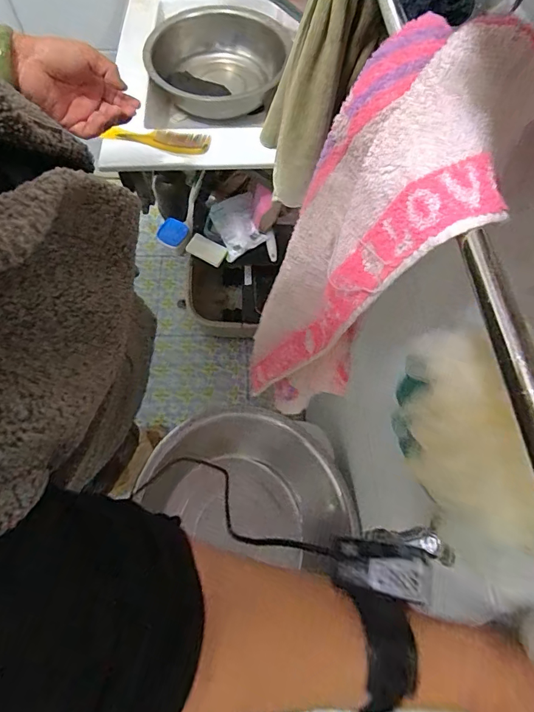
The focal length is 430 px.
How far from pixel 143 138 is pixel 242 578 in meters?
0.647

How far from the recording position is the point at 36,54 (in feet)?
1.155

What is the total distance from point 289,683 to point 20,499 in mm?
226

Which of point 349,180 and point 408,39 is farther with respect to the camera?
point 349,180

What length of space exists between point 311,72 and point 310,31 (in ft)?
0.126

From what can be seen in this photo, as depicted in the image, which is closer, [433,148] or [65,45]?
[433,148]

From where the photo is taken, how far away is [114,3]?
813 mm

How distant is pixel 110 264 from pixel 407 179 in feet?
0.666

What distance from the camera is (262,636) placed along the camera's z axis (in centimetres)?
33.8

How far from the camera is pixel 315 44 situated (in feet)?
1.108

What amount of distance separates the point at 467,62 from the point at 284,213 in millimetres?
865

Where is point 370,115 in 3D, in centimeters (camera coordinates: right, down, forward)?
(6.4, -14.8, 23.4)

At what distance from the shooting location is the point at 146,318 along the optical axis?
0.554 meters

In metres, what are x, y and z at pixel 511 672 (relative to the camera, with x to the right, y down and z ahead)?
(0.162, 0.198, 0.360)

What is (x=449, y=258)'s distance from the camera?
0.500m

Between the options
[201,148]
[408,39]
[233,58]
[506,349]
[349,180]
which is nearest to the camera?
[506,349]

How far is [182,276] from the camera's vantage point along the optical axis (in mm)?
1402

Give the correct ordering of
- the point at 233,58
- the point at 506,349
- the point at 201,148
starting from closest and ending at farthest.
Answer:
the point at 506,349 → the point at 201,148 → the point at 233,58

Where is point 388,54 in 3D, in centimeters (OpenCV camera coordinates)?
(7.3, -17.9, 21.7)

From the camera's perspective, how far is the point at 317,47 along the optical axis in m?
0.339

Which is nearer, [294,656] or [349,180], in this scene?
[349,180]

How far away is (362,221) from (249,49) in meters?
0.808

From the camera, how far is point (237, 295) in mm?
1349
